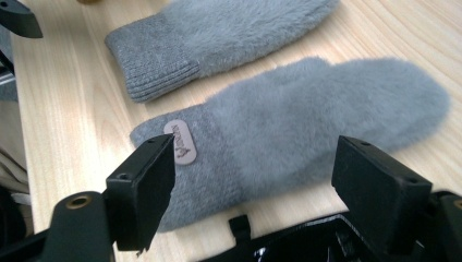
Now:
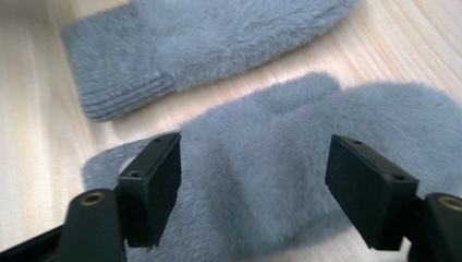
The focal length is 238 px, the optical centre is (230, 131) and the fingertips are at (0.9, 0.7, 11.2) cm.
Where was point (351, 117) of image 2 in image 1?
[341, 80]
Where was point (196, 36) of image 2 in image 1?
[215, 32]
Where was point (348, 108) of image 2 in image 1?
[338, 75]
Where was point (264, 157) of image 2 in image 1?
[277, 111]
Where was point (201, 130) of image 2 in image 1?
[225, 98]
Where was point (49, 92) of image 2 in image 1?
[92, 87]
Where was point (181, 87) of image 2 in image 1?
[204, 73]
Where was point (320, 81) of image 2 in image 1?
[315, 62]
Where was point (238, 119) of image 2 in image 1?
[253, 88]
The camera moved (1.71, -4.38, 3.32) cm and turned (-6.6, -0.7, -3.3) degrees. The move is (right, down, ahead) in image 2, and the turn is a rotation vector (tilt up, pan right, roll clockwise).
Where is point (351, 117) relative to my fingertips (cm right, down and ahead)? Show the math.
Same point in image 1: (341, 80)
Lens distortion: small
Corrected for the turn = (341, 80) rotated by (6.6, 0.7, 3.3) degrees = (352, 57)
Shift in y = 57 − 117 = -60 px
Pixels from centre = 57 − 131 = -74 px
Depth = (focal length × move down − pixels from centre × move ahead) ÷ shift = (238 × (-4.38) − (-74) × 3.32) ÷ (-60) = (-1042.44 − (-245.68)) ÷ (-60) = -796.76 ÷ (-60) = 13.3 cm
Right of the camera = (x − centre x) × depth ÷ focal length = (351 − 230) × 13.3 ÷ 238 = 6.8 cm
Down from the camera = (y − centre y) × depth ÷ focal length = (117 − 131) × 13.3 ÷ 238 = -0.8 cm
Offset = (right, down, depth) − fingertips = (6.8, -0.8, 13.3) − (0.9, 0.7, 11.2) = (5.9, -1.5, 2.1) cm
Is that point where the fingertips would close? no
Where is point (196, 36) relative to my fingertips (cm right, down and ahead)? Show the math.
Same point in image 1: (215, 32)
Lens distortion: small
Corrected for the turn = (215, 32) rotated by (6.6, 0.7, 3.3) degrees = (224, -3)
Shift in y = -3 − 36 = -39 px
Pixels from centre = -3 − 131 = -134 px
Depth = (focal length × move down − pixels from centre × move ahead) ÷ shift = (238 × (-4.38) − (-134) × 3.32) ÷ (-39) = (-1042.44 − (-444.88)) ÷ (-39) = -597.56 ÷ (-39) = 15.3 cm
Right of the camera = (x − centre x) × depth ÷ focal length = (196 − 230) × 15.3 ÷ 238 = -2.2 cm
Down from the camera = (y − centre y) × depth ÷ focal length = (36 − 131) × 15.3 ÷ 238 = -6.1 cm
Offset = (right, down, depth) − fingertips = (-2.2, -6.1, 15.3) − (0.9, 0.7, 11.2) = (-3.1, -6.8, 4.1) cm
Is that point where the fingertips would close? no
